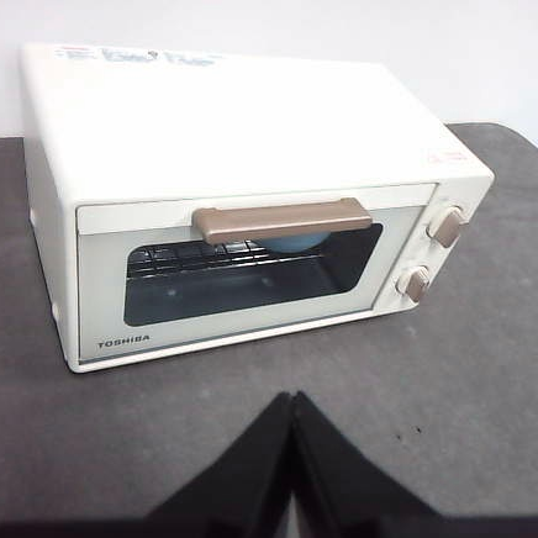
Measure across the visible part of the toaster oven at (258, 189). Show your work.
Real span ≈ 26.5 cm
Edge pixels: (255, 59), (263, 337)
Apparent span = √((263 - 255)² + (337 - 59)²) = 278 px
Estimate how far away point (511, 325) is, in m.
0.687
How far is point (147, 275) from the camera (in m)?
0.461
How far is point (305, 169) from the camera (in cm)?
42.3
